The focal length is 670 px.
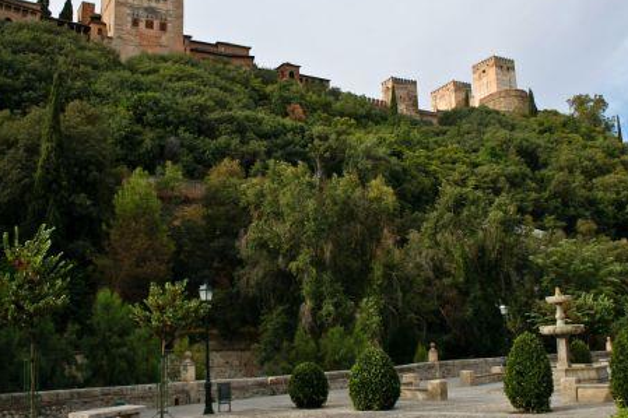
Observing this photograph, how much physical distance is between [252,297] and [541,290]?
16.0 meters

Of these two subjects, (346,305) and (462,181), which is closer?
(346,305)

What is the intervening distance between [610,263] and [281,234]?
74.4 ft

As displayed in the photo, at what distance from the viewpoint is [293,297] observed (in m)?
28.1

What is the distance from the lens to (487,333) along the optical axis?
3181 cm

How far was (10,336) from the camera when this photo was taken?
16.2 m

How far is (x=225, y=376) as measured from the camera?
30675 mm

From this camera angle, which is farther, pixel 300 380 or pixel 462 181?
pixel 462 181

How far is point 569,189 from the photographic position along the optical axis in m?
57.9

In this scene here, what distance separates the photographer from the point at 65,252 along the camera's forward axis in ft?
91.1

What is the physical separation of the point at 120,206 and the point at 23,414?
53.8 feet

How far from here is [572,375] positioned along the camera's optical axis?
19.6m

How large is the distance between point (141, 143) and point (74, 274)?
18.2 m

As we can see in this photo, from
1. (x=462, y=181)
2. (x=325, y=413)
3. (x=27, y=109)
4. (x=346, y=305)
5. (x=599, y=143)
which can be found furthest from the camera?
(x=599, y=143)

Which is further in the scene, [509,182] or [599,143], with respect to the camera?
[599,143]

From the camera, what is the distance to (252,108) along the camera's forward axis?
59069 mm

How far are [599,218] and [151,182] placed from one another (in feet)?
132

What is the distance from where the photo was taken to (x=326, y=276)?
26383 mm

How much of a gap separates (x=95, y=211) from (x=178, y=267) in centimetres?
532

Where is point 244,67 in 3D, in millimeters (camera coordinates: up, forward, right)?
(15907, 74912, -7873)

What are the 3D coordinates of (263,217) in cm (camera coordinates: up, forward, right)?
(-36, 2909, -219)

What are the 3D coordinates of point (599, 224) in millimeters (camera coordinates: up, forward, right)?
(-1326, 57909, 24729)

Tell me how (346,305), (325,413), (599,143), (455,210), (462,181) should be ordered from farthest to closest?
1. (599,143)
2. (462,181)
3. (455,210)
4. (346,305)
5. (325,413)
